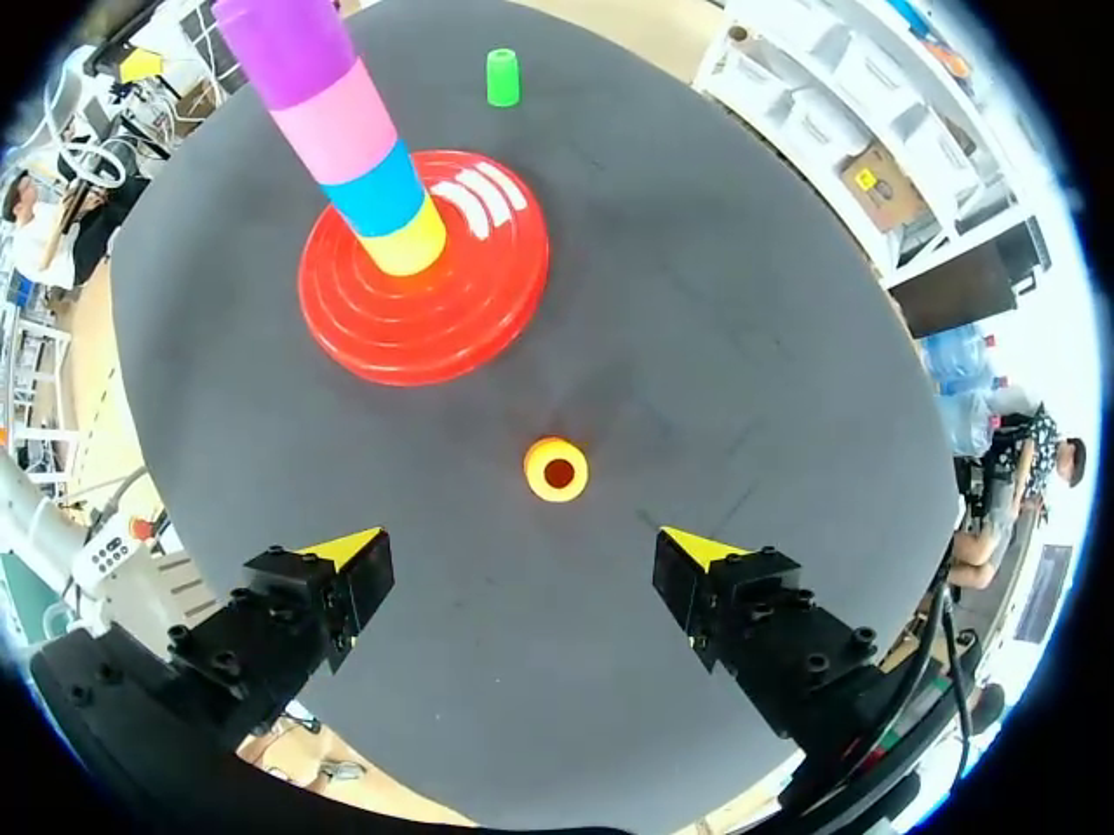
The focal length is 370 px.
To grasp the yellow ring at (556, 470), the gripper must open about 2.9 centimeters.
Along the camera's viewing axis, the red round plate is 20.2 centimeters out.
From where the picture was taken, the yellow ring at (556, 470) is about 16.6 centimeters away.
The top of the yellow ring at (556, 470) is 5.5 centimeters above the tabletop.
